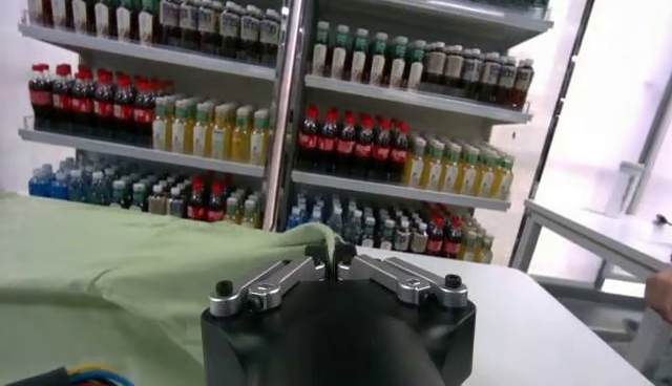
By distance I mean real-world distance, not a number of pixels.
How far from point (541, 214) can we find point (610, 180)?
131.1 centimetres

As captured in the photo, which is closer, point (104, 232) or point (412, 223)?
point (104, 232)

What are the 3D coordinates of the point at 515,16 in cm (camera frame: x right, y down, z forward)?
(64.1, -66.3, 126.4)

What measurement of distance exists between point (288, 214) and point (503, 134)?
1024mm

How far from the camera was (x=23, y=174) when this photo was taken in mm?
1994

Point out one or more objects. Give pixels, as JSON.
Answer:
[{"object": "T-shirt", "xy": [96, 262]}]

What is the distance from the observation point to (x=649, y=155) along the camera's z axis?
1.975 meters

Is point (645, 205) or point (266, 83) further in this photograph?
point (645, 205)

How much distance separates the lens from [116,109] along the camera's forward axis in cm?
126.2

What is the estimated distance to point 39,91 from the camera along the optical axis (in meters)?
1.243

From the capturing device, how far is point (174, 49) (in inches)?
48.73

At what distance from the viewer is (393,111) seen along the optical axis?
1.605 m

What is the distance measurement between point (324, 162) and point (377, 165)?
0.206 m

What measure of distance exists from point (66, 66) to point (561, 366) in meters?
1.679

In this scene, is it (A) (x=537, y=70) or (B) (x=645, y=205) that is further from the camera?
(B) (x=645, y=205)

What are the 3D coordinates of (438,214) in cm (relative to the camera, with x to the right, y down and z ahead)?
(42.5, 7.5, 150.4)

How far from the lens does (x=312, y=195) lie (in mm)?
1587

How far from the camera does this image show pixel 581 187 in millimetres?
2087
